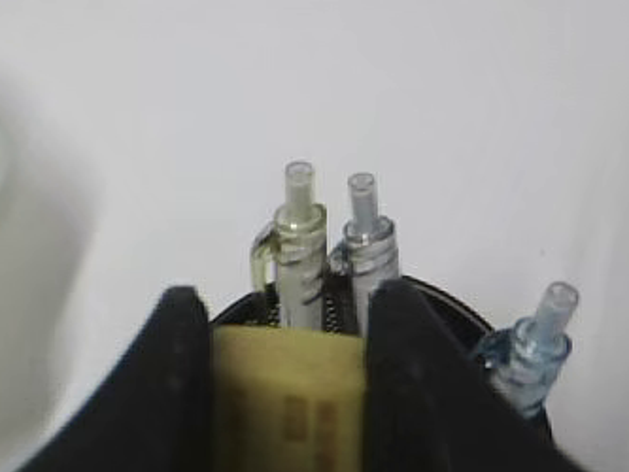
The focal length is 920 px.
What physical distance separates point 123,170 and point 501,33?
143 millimetres

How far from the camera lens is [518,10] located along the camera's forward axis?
0.34 metres

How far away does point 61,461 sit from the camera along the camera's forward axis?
3.16 inches

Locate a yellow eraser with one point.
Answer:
(288, 467)

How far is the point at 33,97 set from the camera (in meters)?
0.34

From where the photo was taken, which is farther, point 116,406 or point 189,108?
point 189,108

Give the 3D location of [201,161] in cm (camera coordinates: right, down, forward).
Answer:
(-3.9, -2.6, 31.8)

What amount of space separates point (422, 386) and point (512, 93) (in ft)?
0.79

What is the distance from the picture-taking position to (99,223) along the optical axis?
12.15 inches

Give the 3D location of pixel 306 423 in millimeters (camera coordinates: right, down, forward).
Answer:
(-1, 21, 107)

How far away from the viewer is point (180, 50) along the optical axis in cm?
34.3

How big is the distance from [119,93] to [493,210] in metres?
0.14

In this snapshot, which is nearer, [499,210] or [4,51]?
[499,210]

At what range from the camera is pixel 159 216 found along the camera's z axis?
1.015ft

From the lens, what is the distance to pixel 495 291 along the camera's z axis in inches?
11.20

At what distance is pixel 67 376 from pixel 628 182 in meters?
0.18

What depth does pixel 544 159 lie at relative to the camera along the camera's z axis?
0.993 feet

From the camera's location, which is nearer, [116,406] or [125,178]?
[116,406]
